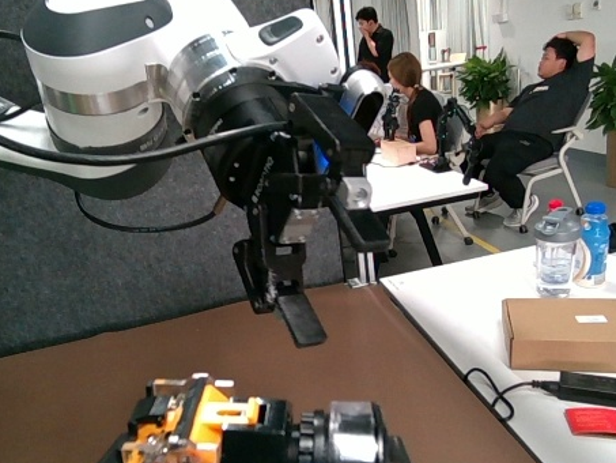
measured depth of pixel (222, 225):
4.4 ft
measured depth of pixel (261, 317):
4.2 ft
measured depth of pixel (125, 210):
4.2 ft
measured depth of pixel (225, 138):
1.2 ft
